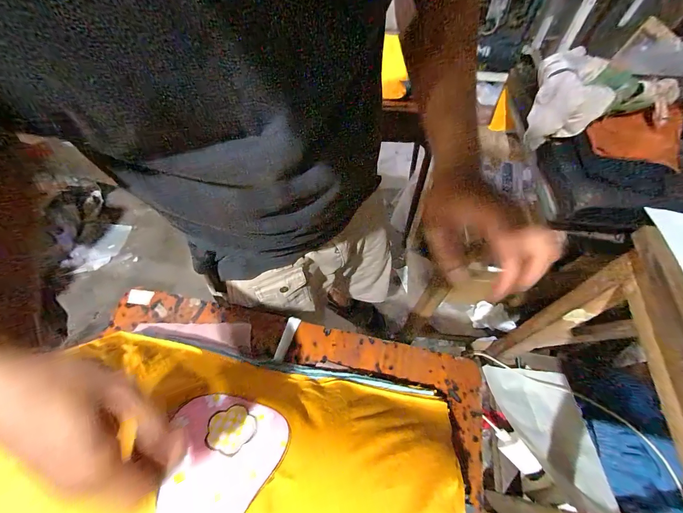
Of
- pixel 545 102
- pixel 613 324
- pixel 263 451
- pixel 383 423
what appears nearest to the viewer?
pixel 263 451

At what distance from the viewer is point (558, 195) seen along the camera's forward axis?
0.505 meters

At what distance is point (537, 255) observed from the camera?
0.255 metres

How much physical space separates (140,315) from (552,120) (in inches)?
29.19

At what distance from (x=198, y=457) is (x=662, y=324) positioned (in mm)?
451

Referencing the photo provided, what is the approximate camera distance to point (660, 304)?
10.67 inches

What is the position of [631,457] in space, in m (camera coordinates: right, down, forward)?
(0.481, 0.333, 0.487)

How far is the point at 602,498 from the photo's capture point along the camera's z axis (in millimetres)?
438

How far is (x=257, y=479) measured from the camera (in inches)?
10.77

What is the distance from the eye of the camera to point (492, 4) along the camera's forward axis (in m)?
0.660

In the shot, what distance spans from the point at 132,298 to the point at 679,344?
696 mm

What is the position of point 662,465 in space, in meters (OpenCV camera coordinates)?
(0.504, 0.328, 0.462)

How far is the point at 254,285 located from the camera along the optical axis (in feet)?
1.565

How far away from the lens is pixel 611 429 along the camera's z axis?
0.501 metres

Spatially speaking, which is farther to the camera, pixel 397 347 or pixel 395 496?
pixel 397 347

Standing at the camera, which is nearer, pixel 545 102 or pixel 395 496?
pixel 395 496

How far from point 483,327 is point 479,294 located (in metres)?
0.128

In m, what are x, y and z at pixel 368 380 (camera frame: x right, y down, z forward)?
(0.038, 0.175, 0.417)

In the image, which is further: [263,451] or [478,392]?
[478,392]

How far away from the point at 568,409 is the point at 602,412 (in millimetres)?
68

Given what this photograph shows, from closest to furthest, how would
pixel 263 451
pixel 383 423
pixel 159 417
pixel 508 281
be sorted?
pixel 159 417 → pixel 508 281 → pixel 263 451 → pixel 383 423

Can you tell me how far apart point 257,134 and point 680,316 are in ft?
1.424

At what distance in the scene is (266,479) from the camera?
0.274m
